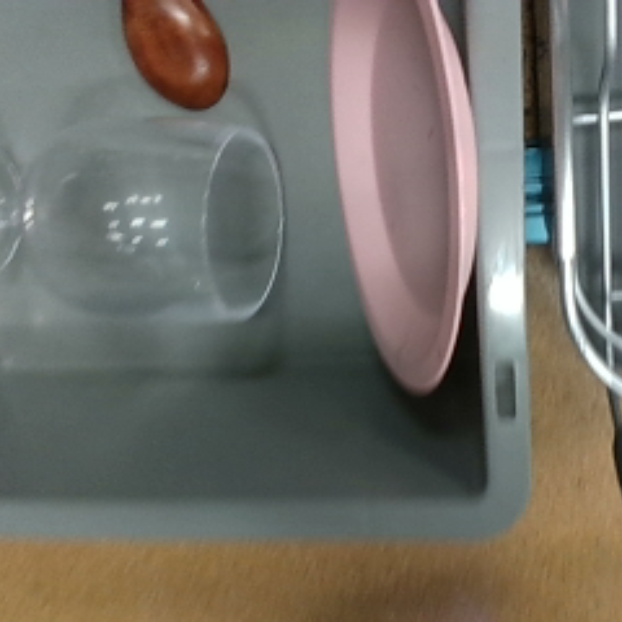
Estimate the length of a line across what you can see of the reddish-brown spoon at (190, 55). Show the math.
True span ≈ 4.3 cm
Endpoints: (130, 55), (229, 55)
Apparent span = 229 − 130 = 99 px
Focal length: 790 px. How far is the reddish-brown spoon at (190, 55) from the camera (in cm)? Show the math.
Distance = focal length × true span / apparent span = 790 × 4.3 / 99 = 34.3 cm
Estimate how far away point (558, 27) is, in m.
0.232
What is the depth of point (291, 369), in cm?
39.5
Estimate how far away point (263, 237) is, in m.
0.381
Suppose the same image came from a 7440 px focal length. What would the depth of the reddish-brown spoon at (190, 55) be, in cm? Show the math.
Distance = focal length × true span / apparent span = 7440 × 4.3 / 99 = 323.2 cm
